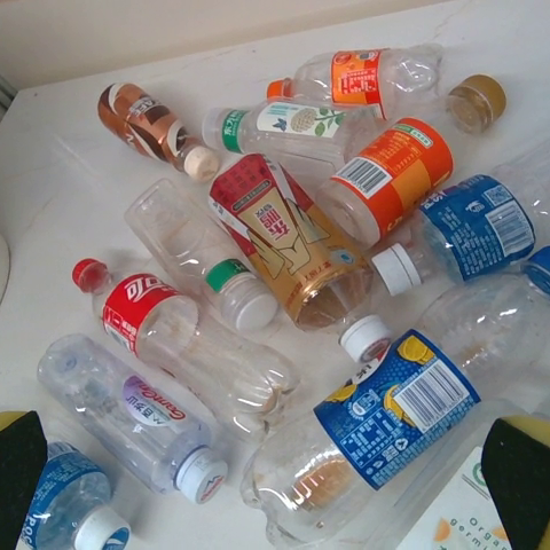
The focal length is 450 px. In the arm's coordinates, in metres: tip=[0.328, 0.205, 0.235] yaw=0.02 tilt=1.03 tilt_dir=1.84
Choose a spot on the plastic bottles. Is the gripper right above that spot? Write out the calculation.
Plastic bottles: pixel (282, 246)
Going straight down, the gripper lands at: (395, 495)
Error right in the image ≈ -0.047 m
Error up in the image ≈ 0.152 m
Image right, in the arm's axes = (cos(yaw), sin(yaw)) = (cos(0.02), sin(0.02)) = (1.000, 0.020)
Image up, in the arm's axes = (-sin(yaw), cos(yaw)) = (-0.020, 1.000)
Move = error right * image right + error up * image up = -0.047 * (1.000, 0.020) + 0.152 * (-0.020, 1.000) = (-0.050, 0.151) m
Goal = tip + move = (0.328, 0.205) + (-0.050, 0.151) = (0.278, 0.356) m
Distance to move = sqrt((-0.050)^2 + 0.151^2) = 0.159 m
Lined up (within 0.02 m)? 0.159 >= 0.02, so no
